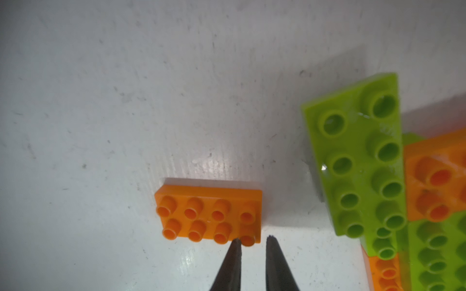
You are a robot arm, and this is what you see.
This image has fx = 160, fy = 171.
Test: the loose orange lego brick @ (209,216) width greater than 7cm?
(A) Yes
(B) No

B

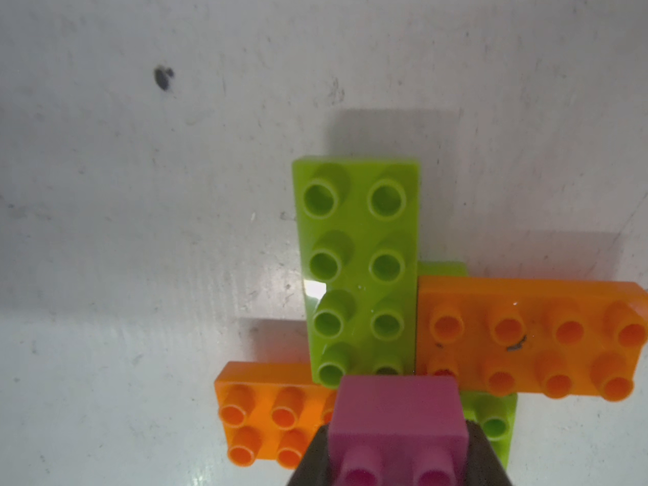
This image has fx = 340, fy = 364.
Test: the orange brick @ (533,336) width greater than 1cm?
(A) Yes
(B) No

A

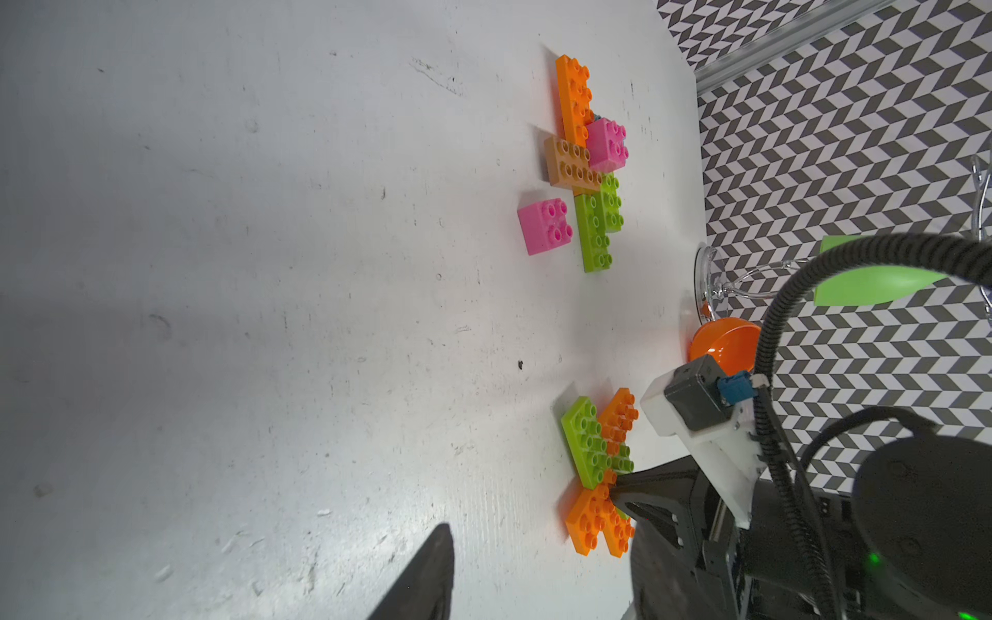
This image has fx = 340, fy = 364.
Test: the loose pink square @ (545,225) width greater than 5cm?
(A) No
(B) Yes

A

